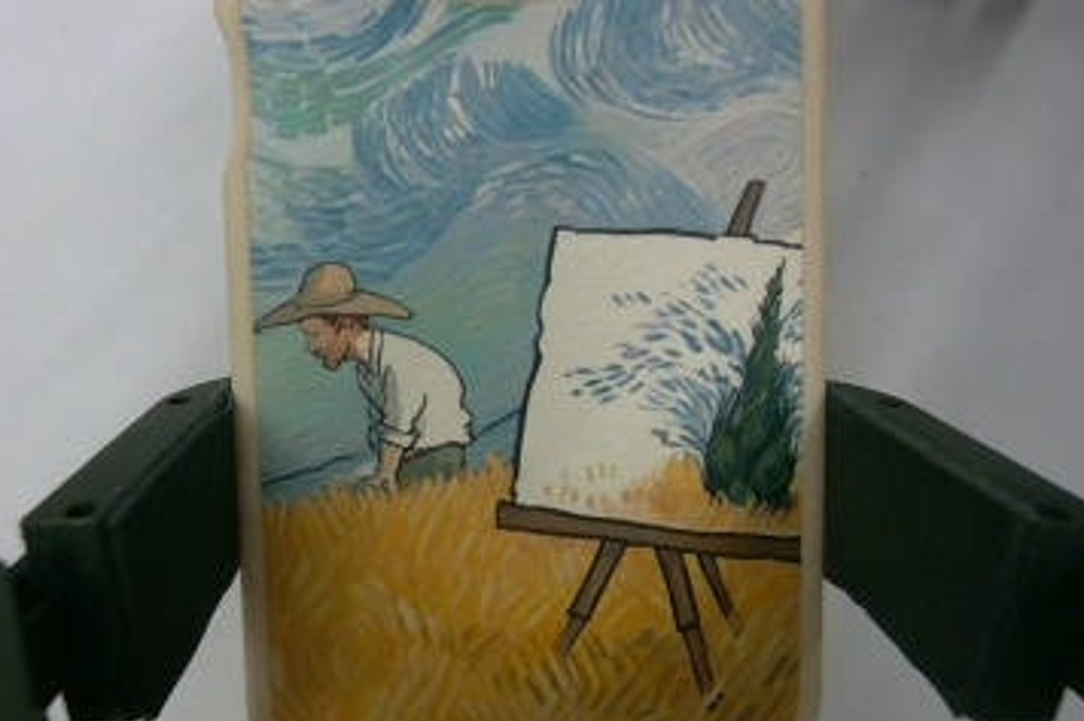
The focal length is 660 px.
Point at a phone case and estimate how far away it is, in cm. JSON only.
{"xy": [516, 378], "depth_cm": 7.9}
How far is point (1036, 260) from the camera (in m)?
0.161
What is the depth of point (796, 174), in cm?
7.9
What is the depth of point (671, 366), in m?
0.079
